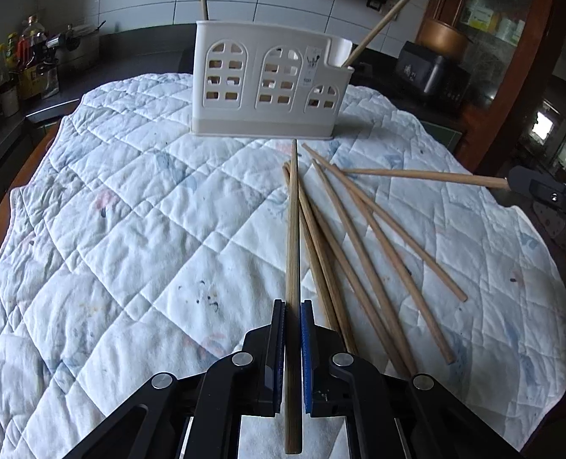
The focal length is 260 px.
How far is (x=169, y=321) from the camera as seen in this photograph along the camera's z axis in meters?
0.146

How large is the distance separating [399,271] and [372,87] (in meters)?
0.825

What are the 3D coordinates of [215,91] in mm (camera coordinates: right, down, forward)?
(-79, -160, 264)

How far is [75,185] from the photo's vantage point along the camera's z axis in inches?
8.27

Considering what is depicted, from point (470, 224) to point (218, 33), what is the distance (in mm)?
387

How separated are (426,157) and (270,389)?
17.64 inches

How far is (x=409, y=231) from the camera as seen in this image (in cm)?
24.8

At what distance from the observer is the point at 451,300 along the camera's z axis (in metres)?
0.194

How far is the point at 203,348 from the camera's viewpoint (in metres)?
0.140

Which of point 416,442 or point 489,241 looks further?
point 489,241

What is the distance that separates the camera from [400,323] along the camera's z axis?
172 mm

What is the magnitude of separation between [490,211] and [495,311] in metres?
0.215

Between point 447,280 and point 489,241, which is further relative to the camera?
point 489,241

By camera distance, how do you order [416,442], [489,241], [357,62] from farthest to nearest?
[357,62] > [489,241] > [416,442]

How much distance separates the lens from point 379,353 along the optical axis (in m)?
0.153

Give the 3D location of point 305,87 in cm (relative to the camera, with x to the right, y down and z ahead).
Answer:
(2.5, -17.2, 28.1)

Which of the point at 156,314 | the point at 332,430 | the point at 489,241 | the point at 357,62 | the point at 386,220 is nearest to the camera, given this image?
the point at 332,430

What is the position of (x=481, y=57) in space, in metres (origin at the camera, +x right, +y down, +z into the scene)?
(0.907, -0.830, 0.744)

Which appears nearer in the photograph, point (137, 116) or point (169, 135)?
point (169, 135)

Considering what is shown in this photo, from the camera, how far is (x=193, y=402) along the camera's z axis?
0.065 metres

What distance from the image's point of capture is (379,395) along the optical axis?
0.059 metres

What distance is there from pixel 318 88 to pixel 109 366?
34.4 centimetres

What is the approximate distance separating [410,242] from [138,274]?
0.237 meters
